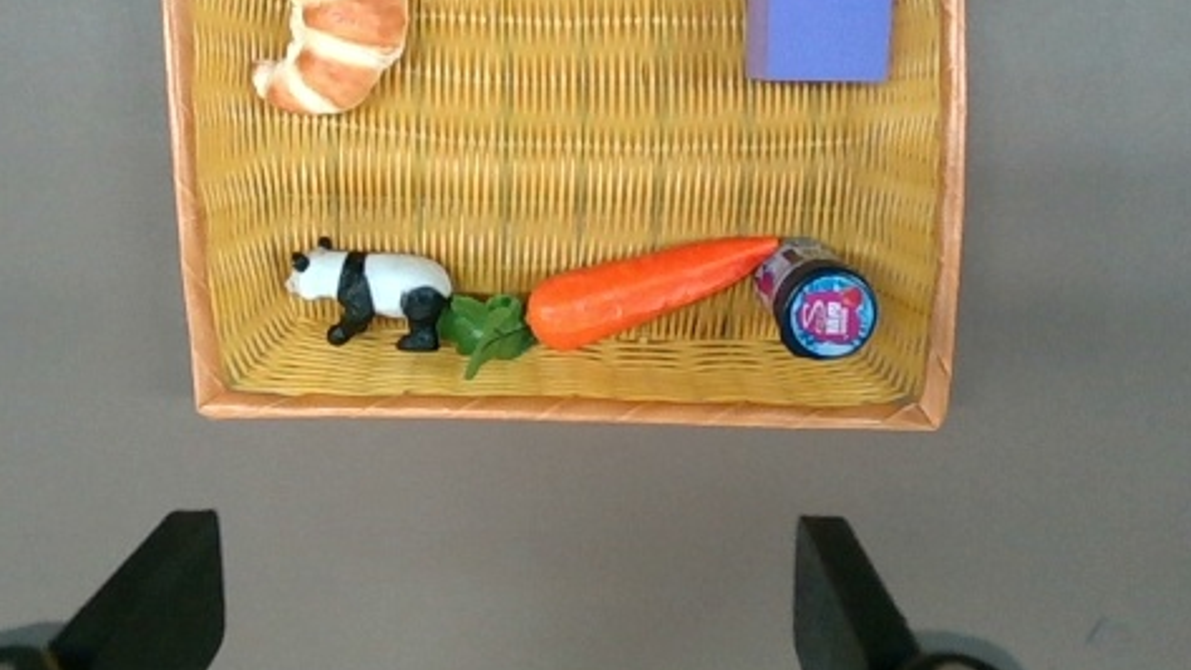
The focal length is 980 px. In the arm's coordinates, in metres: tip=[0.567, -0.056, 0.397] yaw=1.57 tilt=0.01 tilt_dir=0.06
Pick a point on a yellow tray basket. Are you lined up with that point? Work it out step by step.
Yellow tray basket: at (570, 117)
Where the gripper would land: (552, 249)
Offset right in the picture ≈ 0.011 m
Offset up in the picture ≈ 0.075 m
Picture right, in the arm's axes = (cos(yaw), sin(yaw)) = (cos(1.57), sin(1.57)) = (0.001, 1.000)
Picture up, in the arm's axes = (-sin(yaw), cos(yaw)) = (-1.000, 0.001)
Move = offset right · picture right + offset up · picture up = 0.011 · (0.001, 1.000) + 0.075 · (-1.000, 0.001) = (-0.075, 0.011) m
Target = tip + move = (0.567, -0.056) + (-0.075, 0.011) = (0.492, -0.045) m
Distance to move = √((-0.075)² + 0.011²) = 0.076 m
Lined up (within 0.02 m)? 0.076 ≥ 0.02, so no
